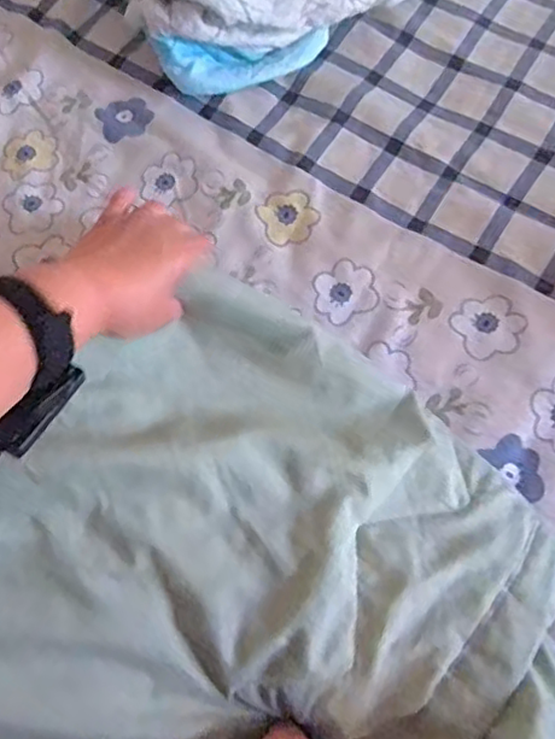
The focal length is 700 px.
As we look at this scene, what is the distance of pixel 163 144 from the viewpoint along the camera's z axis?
25.58 inches

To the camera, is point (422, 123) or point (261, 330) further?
point (422, 123)

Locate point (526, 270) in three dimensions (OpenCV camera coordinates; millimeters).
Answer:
(210, -89, 628)

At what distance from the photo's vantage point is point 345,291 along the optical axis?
24.49 inches

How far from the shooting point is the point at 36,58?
26.34 inches

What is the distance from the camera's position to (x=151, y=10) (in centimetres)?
61.3

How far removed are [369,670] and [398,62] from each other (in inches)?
21.69

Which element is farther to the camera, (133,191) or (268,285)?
(268,285)

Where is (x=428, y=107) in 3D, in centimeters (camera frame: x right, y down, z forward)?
(14.7, -26.0, 68.7)

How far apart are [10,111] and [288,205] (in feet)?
0.97

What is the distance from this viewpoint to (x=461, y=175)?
660 millimetres

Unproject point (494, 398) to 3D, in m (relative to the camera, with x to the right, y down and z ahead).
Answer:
(0.170, 0.019, 0.600)

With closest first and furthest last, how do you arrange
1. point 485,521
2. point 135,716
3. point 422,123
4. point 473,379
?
point 135,716 → point 485,521 → point 473,379 → point 422,123

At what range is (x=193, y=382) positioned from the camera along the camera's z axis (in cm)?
52.8

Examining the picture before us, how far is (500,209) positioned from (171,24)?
344 millimetres

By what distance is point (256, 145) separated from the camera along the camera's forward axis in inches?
26.06

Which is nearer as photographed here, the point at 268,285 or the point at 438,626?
the point at 438,626

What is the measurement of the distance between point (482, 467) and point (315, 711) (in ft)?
0.67

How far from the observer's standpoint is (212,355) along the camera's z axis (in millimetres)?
541

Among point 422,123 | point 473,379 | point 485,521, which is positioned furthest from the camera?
point 422,123

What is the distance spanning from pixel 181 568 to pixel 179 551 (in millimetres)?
10

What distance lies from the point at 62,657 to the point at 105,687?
3.4 centimetres

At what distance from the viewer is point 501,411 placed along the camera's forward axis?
59.7 centimetres
